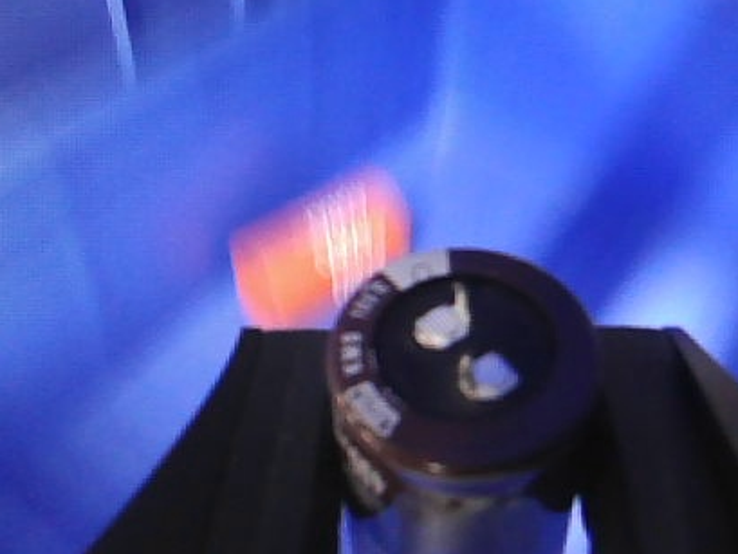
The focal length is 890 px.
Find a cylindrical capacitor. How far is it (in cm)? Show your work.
Pixel: (462, 352)
Edge pixels: (336, 431), (580, 431)
Size in pixels = 580 - 336 = 244 px
Physical size ≈ 2.4 cm
Depth = focal length * physical size / size in pixels = 890 * 2.4 / 244 = 8.8 cm
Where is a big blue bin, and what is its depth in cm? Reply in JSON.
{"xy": [702, 134], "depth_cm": 48.9}
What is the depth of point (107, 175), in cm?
34.7
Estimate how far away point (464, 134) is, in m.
0.565
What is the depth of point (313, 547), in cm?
8.2
